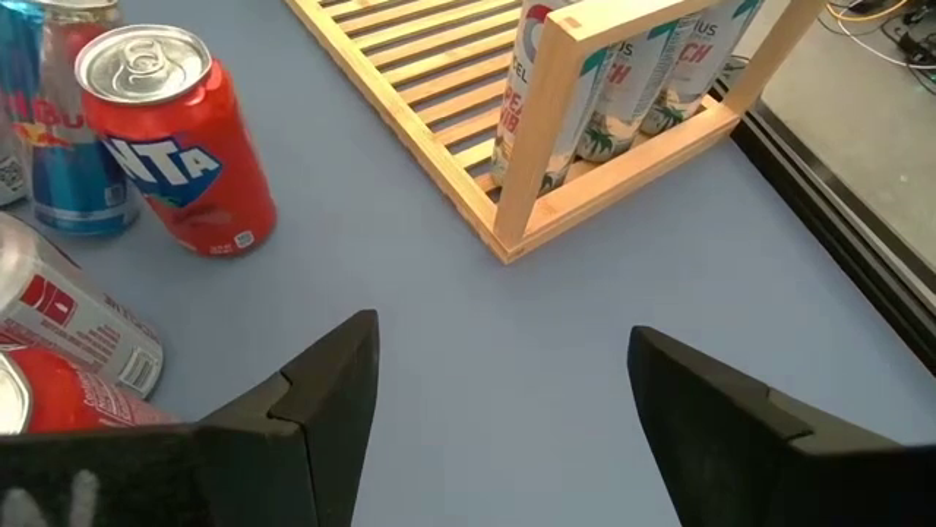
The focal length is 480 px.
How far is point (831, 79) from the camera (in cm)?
210.2
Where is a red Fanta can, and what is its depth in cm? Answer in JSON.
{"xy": [161, 97], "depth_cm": 20.3}
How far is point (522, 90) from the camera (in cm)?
27.3
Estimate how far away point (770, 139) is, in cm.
39.9
